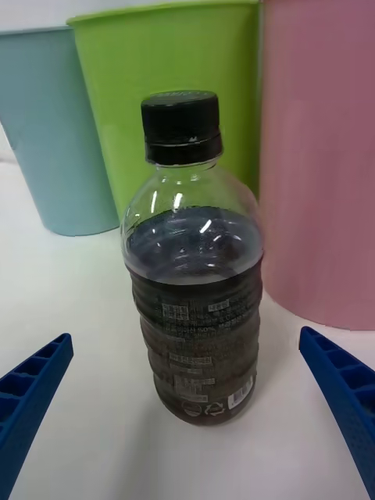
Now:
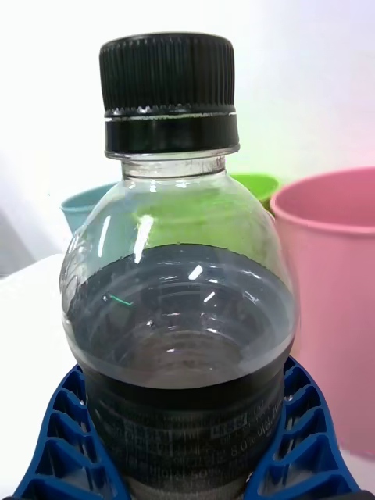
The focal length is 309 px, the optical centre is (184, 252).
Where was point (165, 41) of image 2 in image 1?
moved
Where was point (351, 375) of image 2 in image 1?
[338, 218]
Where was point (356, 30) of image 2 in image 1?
out of view
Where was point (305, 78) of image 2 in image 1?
out of view
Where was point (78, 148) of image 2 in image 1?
out of view
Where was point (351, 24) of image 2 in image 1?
out of view
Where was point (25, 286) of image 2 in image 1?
out of view
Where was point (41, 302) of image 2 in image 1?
out of view
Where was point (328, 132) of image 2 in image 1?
out of view
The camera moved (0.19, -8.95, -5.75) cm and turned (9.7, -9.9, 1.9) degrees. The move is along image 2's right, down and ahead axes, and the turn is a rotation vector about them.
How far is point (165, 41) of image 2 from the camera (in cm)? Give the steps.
Same point in image 1: it moved, so can't triangulate
Estimated depth ≈ 6.3 cm
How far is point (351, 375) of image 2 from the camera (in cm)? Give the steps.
Same point in image 1: (338, 218)
Lens distortion: small
With the camera's turn undone = (338, 218) rotated by (-9.7, 9.9, -1.9) degrees = (410, 263)
Parallax in y = 263 - 375 = -112 px
Pixels from centre = 263 - 252 = 11 px
Depth = (focal length × move down - pixels from centre × move ahead) / parallax = (309 × (-8.95) - 11 × (-5.75)) / (-112) = (-2765.55 - (-63.25)) / (-112) = -2702.3 / (-112) = 24.1 cm
